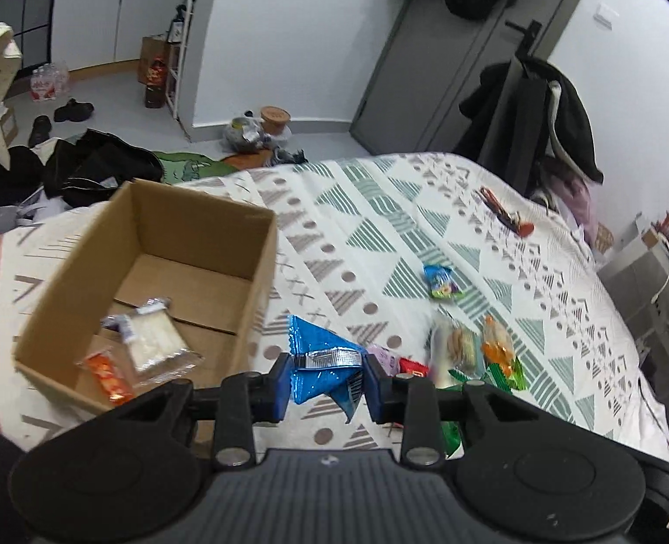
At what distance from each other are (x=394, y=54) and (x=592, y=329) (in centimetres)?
150.7

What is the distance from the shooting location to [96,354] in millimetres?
219

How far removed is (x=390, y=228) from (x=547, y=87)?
609 mm

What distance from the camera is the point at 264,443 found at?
9.17 inches

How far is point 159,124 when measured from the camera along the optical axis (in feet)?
4.101

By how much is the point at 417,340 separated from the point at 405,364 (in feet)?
0.178

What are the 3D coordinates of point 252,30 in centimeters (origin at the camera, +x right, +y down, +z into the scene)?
(-31.3, -95.5, 98.9)

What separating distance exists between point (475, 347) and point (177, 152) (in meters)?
1.303

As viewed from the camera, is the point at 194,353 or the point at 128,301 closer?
the point at 194,353

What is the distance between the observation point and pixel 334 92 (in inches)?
57.84

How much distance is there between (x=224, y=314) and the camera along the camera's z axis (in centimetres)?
29.6

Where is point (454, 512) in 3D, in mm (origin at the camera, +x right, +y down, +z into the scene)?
(21, 41, 41)

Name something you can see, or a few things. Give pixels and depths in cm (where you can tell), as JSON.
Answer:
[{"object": "cardboard box", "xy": [262, 264], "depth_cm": 23.6}, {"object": "bed", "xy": [375, 203], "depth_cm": 50.8}, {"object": "clear-wrapped white bar", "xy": [155, 338]}, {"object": "small orange-red packet", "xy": [107, 379], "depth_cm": 19.9}, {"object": "crinkly blue foil packet", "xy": [325, 364], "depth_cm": 13.5}]

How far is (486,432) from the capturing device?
63 millimetres

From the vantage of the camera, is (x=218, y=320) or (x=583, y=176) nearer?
(x=218, y=320)

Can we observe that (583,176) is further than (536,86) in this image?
Yes

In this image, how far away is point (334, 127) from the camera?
164.5 cm

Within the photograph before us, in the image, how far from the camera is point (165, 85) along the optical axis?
4.150 ft
